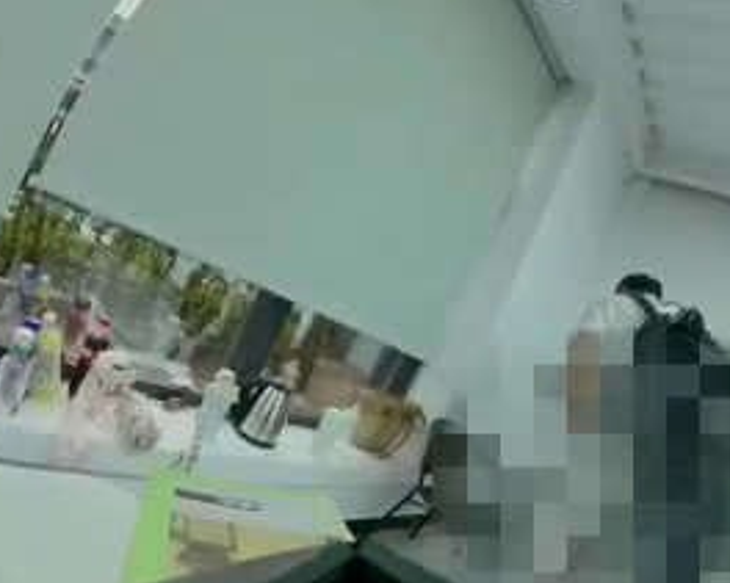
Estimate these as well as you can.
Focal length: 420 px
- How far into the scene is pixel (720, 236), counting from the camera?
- about 2.35 m
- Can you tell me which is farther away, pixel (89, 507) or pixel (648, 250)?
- pixel (648, 250)
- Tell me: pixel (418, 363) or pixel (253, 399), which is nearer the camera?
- pixel (253, 399)
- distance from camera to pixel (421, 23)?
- about 1.44 m
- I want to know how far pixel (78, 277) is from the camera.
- about 1.29 m
